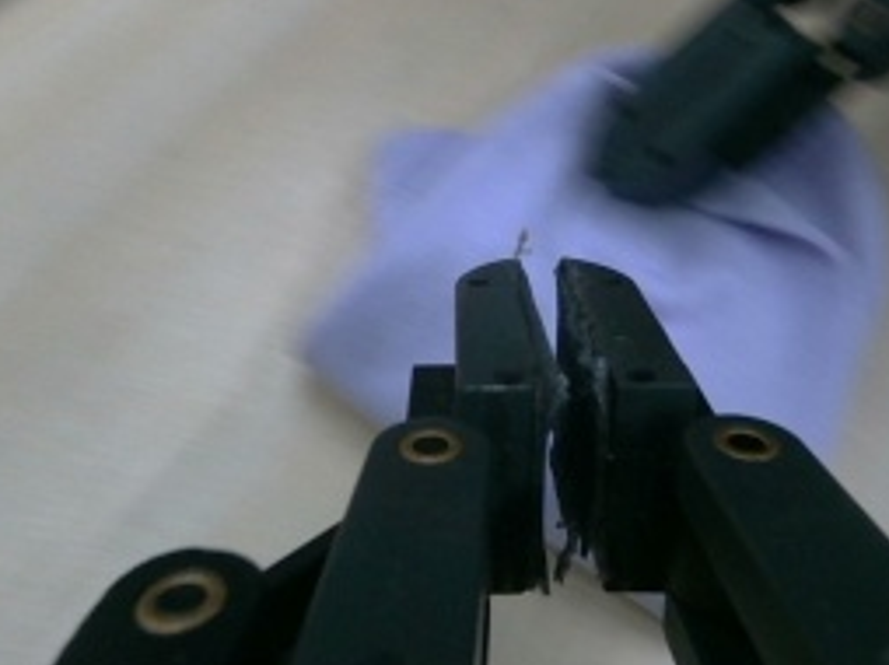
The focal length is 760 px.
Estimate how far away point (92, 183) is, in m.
0.142
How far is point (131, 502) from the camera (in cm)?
11.8
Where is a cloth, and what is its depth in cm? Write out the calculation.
Position in the image: (754, 260)
Endpoints: (374, 228), (884, 268)
Span in pixels = √((884 - 374)² + (268 - 228)²) = 512 px
Physical span ≈ 10.4 cm
Distance = focal length · physical span / span in pixels = 760 · 10.4 / 512 = 15.4 cm
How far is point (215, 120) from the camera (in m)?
0.154
